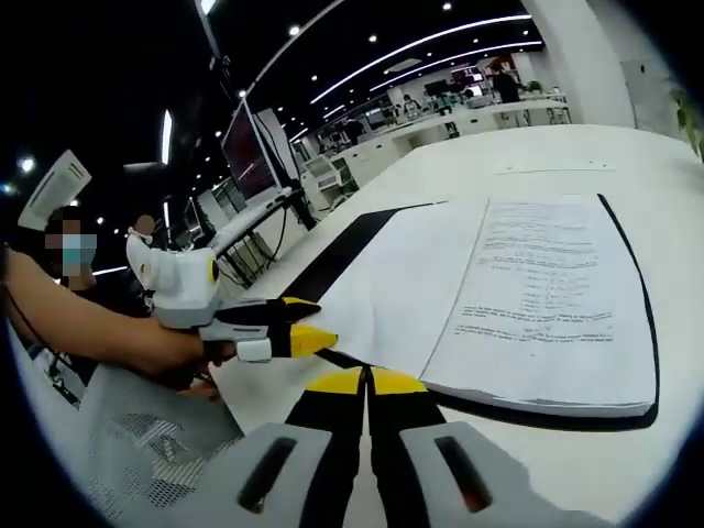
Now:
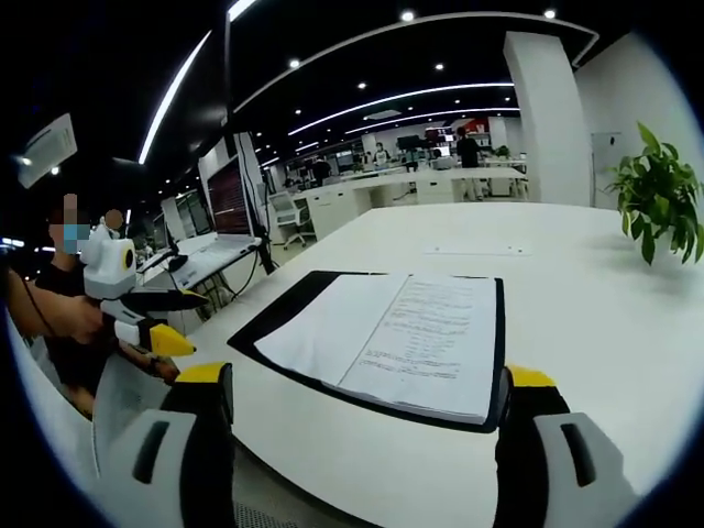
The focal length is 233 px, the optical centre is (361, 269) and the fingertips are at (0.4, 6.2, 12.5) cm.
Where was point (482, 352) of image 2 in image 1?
[629, 291]
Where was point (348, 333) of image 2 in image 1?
[424, 283]
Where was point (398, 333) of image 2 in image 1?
[504, 273]
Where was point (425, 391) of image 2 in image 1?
[573, 370]
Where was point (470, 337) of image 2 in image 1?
[605, 270]
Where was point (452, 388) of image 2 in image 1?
[612, 359]
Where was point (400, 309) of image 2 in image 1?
[496, 238]
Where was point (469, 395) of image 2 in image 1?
[634, 369]
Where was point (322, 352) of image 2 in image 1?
[389, 319]
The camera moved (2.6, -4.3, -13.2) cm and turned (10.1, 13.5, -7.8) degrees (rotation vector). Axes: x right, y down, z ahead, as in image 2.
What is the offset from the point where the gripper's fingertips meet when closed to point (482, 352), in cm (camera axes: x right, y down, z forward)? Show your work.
In image 1: (629, 291)
Lens distortion: too large to triangulate
Depth: about 26.0 cm
Right of the camera: about 15.9 cm
Down from the camera: about 10.8 cm
Offset = (right, down, depth) - fingertips = (15.9, 10.8, 26.0) - (0.4, 6.2, 12.5) = (15.5, 4.6, 13.5) cm
Is that point where the fingertips would close? no
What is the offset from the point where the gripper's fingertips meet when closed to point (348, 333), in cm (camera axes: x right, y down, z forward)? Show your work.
In image 1: (424, 283)
Lens distortion: too large to triangulate
Depth: about 36.5 cm
Right of the camera: about -2.1 cm
Down from the camera: about 10.4 cm
Offset = (right, down, depth) - fingertips = (-2.1, 10.4, 36.5) - (0.4, 6.2, 12.5) = (-2.5, 4.2, 24.0) cm
Is that point where the fingertips would close? no
